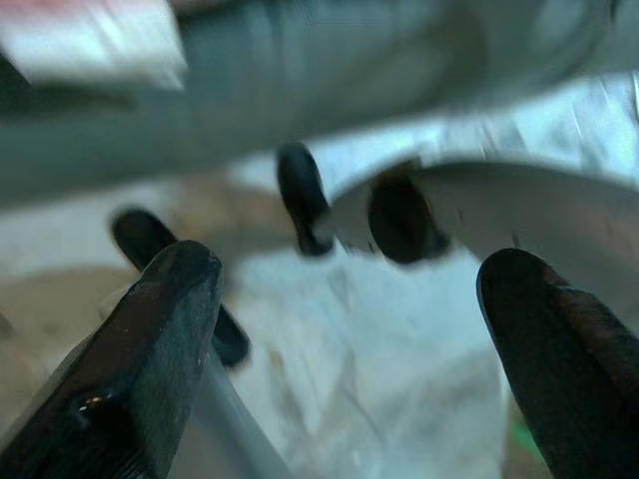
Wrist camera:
depth of the surface at 149,303
Answer in cm. Format: JSON
Answer: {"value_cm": 7.2}
The surface at 260,17 vs the surface at 317,344: is the first one farther from the camera? Format: JSON
Answer: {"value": false}
which one closer to camera, the surface at 594,116 or the surface at 292,366? Format: JSON
Answer: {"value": "surface at 292,366"}
How far is the surface at 466,405 from me, looking through this camera in cm? Format: JSON
Answer: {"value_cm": 92.6}
What's the camera's distance to the surface at 476,456 in cm? Format: JSON
Answer: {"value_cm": 97.9}
Please give distance of the surface at 317,344 from the surface at 260,17. Answer in cm. Format: JSON
Answer: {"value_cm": 63.4}
Between the surface at 149,303 and the surface at 466,405, what's the distance in cm? Format: JSON
Answer: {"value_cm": 99.8}
